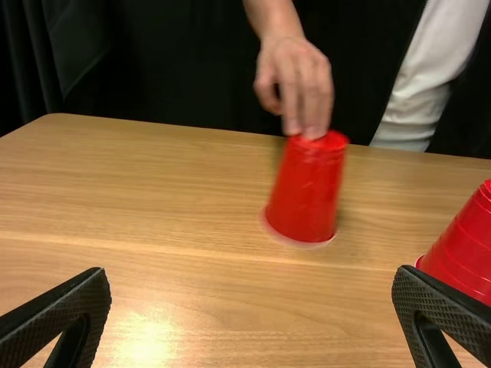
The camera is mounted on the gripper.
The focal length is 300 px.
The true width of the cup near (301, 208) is three inches.
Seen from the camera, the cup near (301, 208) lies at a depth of thirteen inches.
